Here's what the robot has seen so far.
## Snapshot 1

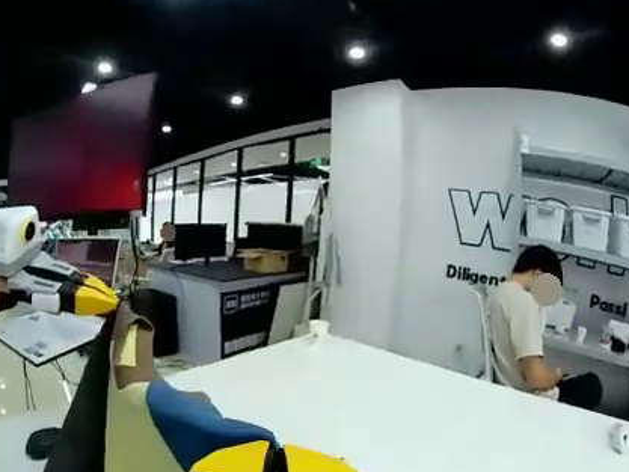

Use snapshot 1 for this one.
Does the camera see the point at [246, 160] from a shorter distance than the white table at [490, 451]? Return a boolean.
False

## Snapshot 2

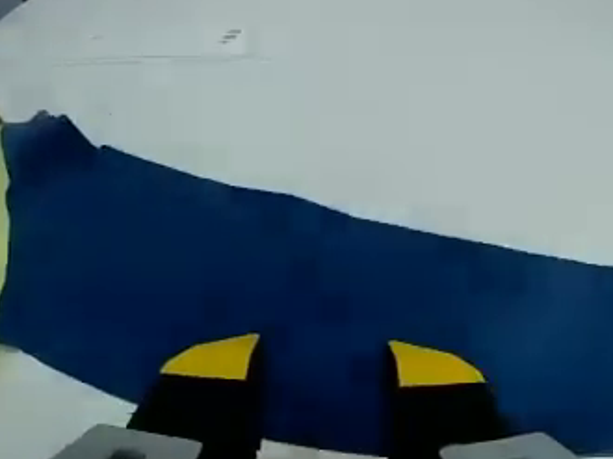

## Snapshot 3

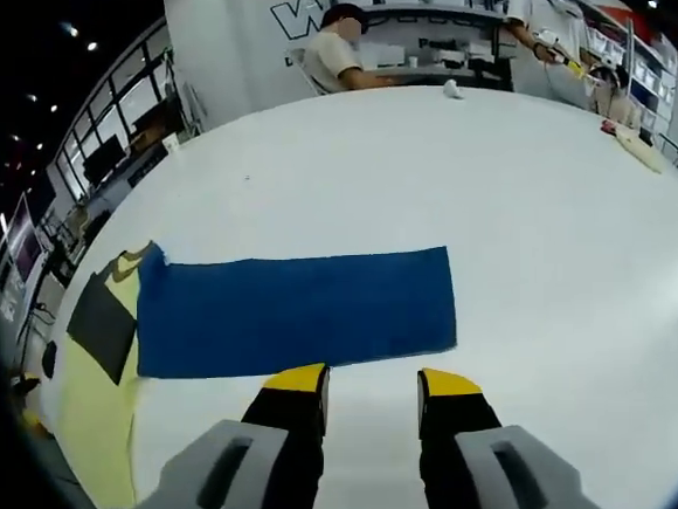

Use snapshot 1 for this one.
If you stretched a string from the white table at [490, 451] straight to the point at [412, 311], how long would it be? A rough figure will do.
That's roughly 2.2 m.

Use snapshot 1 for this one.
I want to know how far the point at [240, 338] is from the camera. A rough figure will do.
It's about 2.4 m away.

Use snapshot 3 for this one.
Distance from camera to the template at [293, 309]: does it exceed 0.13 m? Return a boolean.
True

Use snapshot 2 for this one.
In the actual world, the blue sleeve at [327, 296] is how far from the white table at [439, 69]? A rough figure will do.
Approximately 0.2 m.

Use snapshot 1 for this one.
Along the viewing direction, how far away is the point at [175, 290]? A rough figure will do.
Maybe 2.6 m.

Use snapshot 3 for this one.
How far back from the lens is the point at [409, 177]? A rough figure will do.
The camera is 0.3 m from the point at [409, 177].

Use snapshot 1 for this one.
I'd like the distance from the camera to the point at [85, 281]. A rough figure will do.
0.3 m or so.

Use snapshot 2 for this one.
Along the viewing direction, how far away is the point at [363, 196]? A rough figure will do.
Estimated at 0.2 m.

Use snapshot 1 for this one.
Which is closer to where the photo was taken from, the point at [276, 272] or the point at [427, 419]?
It looks like the point at [427, 419] is nearer.

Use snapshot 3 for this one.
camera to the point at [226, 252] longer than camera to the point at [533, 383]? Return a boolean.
True

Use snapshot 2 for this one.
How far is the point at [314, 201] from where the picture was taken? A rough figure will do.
The depth is 0.2 m.

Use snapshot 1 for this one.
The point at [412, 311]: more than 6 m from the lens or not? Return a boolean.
False

